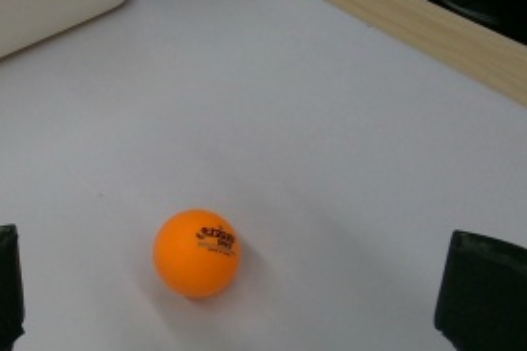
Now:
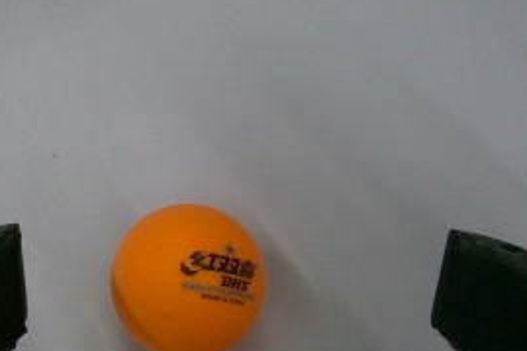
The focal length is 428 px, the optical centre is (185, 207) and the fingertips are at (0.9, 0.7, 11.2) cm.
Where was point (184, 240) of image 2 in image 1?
[196, 223]
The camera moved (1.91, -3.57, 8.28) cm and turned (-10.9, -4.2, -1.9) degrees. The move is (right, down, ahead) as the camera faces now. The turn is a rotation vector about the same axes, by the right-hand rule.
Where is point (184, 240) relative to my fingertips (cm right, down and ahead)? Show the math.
In image 1: (196, 223)
Lens distortion: small
With the camera's turn undone = (196, 223) rotated by (10.9, 4.2, 1.9) degrees = (229, 142)
Disparity in y = 142 - 240 = -98 px
Pixels from centre = 142 - 207 = -65 px
Depth = (focal length · move down - pixels from centre · move ahead) / disparity = (428 · (-3.57) - (-65) · 8.28) / (-98) = (-1527.96 - (-538.2)) / (-98) = -989.76 / (-98) = 10.1 cm
Right of the camera = (x - centre x) · depth / focal length = (184 - 185) · 10.1 / 428 = 0.0 cm
Down from the camera = (y - centre y) · depth / focal length = (240 - 207) · 10.1 / 428 = 0.8 cm
From the fingertips = (right, down, depth) - fingertips = (0.0, 0.8, 10.1) - (0.9, 0.7, 11.2) = (-0.9, 0.1, -1.1) cm
Between the fingers? yes
